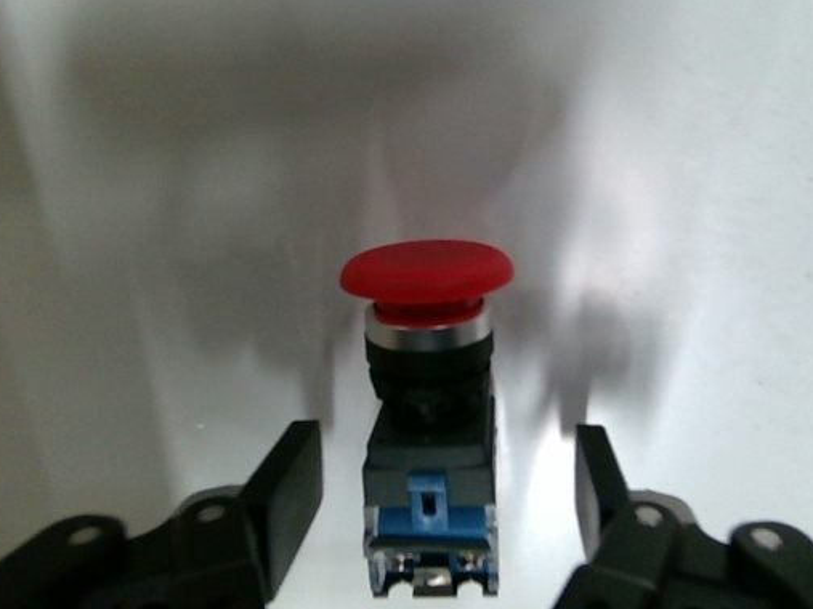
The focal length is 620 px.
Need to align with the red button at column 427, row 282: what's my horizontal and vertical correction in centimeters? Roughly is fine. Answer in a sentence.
Lining up the fingers on the red button at column 427, row 282 means moving them 0 cm to the left and 5 cm up.

